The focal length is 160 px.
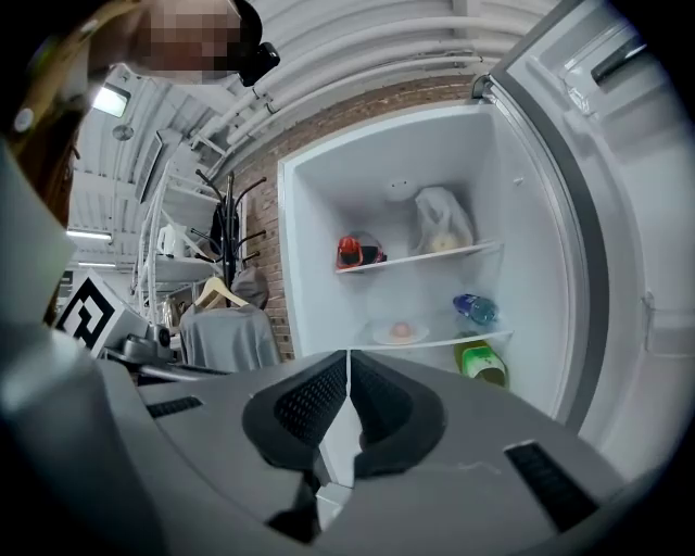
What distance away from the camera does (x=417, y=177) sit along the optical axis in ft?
1.21

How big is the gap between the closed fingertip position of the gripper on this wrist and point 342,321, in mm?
312

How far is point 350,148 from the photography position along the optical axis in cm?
26.9

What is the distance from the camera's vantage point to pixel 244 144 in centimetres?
109.8

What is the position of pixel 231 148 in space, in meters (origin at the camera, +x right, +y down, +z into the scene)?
(-1.006, -1.109, 1.038)

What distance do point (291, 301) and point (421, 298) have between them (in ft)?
1.63

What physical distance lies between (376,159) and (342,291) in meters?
0.33

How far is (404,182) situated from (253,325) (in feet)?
2.01

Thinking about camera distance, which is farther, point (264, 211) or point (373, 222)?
point (264, 211)

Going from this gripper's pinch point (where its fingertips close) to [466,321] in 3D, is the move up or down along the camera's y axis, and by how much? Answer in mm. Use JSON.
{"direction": "down", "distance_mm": 90}

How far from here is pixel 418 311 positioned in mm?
599

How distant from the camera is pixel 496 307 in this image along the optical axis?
0.34 m

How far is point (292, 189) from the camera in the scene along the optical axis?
30.1 centimetres

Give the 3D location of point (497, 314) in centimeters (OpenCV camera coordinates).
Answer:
(38.9, 10.1, 33.1)

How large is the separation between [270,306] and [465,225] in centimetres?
112.0

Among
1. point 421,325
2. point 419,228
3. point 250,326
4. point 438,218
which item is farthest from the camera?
point 421,325

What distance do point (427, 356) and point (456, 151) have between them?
2.193 ft

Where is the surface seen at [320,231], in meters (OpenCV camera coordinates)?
(-0.064, -0.105, 0.385)

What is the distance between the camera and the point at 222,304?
0.56m

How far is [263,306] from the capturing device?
1.861 ft

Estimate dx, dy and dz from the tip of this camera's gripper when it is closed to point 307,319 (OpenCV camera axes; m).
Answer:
(-0.064, 0.027, 0.179)

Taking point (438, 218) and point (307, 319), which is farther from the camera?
point (438, 218)

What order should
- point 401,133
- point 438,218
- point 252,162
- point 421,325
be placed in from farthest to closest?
1. point 252,162
2. point 421,325
3. point 438,218
4. point 401,133

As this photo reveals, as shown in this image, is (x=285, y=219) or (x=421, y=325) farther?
(x=421, y=325)

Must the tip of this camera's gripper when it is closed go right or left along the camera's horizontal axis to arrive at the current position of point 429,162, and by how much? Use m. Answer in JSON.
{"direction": "right", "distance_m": 0.197}

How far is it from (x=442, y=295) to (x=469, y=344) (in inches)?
8.41

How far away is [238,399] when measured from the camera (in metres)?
0.05
